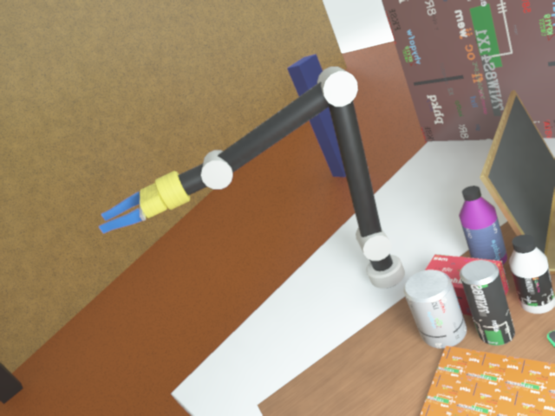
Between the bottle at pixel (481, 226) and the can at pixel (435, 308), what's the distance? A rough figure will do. around 197 millimeters
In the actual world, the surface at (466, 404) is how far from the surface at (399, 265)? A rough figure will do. around 316 millimeters
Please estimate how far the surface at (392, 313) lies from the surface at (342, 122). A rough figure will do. around 367 millimeters
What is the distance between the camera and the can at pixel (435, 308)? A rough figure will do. around 677 millimeters
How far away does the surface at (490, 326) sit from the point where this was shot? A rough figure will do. around 662 millimeters
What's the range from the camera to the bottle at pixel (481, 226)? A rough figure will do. around 779 millimeters
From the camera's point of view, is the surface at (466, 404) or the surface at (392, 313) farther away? the surface at (392, 313)
